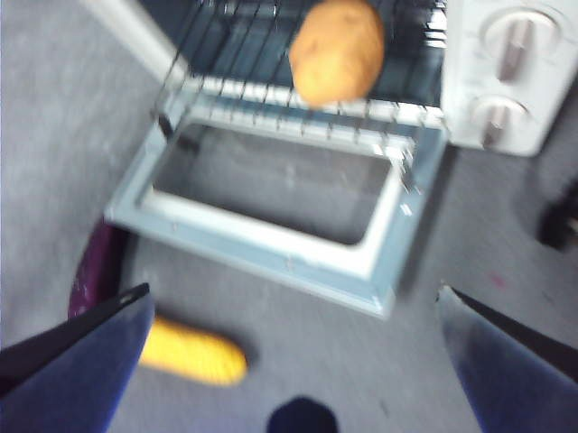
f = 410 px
From where the camera sits, does the potato at (338, 50) lie nearer than point (509, 398)? Write 1 for yes and 0 for no. 0
Camera distance of point (148, 406)? Somewhere near 14.5 in.
Depth to point (345, 373), please. It's roughly 13.1 in from the lens.
How far into the scene is point (553, 276), counting from the camera? Close to 12.4 in.
How far away from the viewer does point (132, 324) sit? 4.3 in.
How far is the potato at (338, 50) to point (425, 229)? Around 6.8 in, point to point.
So is point (343, 20) further from the camera than 8 in, would you say? Write 1 for yes and 0 for no. 1
Could you check if point (425, 229) is closer to the camera than 20 in? Write 1 for yes and 0 for no. 1
